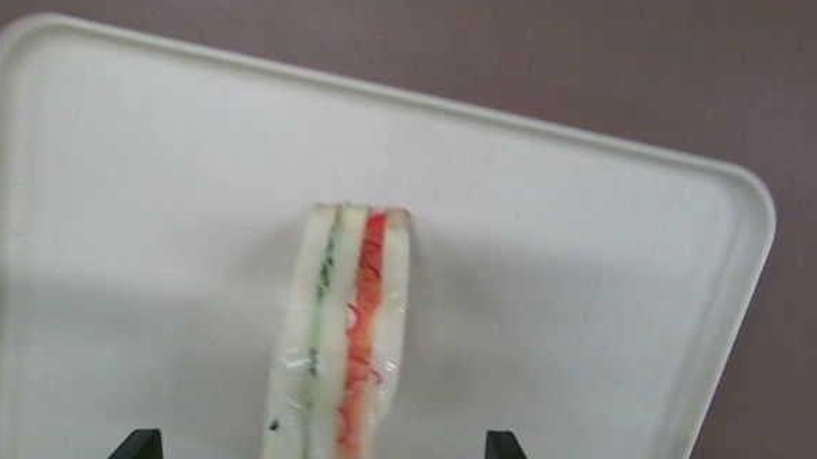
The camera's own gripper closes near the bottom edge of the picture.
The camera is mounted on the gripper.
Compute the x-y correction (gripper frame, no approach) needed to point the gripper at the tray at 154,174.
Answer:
left: 9.1 cm, up: 7.7 cm
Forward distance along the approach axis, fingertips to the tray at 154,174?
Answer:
approx. 11.4 cm
